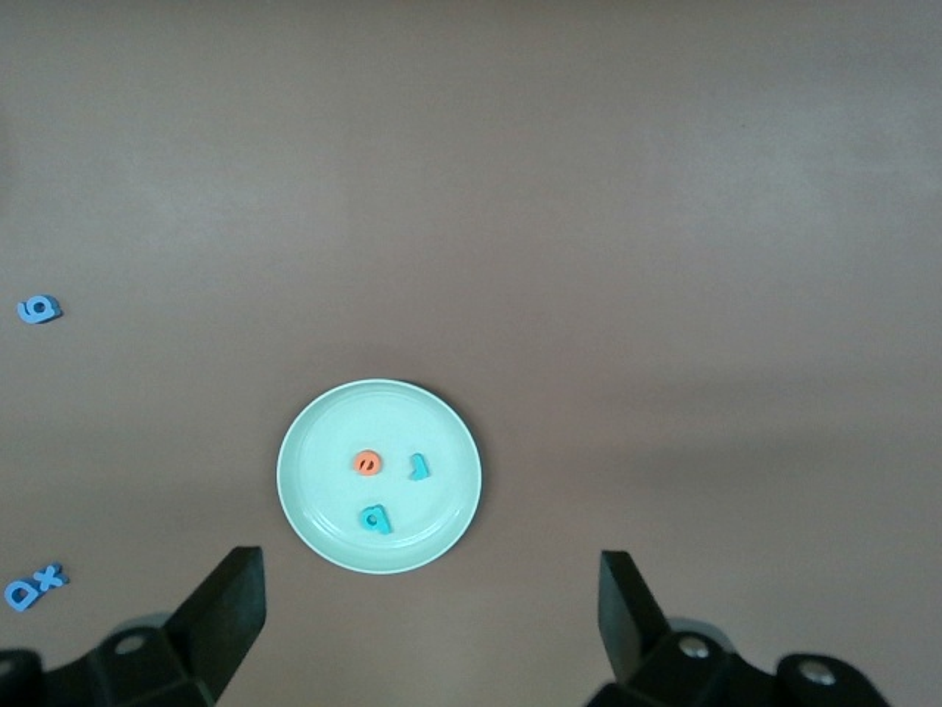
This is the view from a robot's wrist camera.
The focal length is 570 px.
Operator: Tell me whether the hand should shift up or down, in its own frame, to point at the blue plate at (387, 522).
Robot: down
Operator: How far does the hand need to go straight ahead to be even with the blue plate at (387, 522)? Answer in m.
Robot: around 0.401 m
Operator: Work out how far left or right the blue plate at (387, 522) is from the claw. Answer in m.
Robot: 0.074 m left
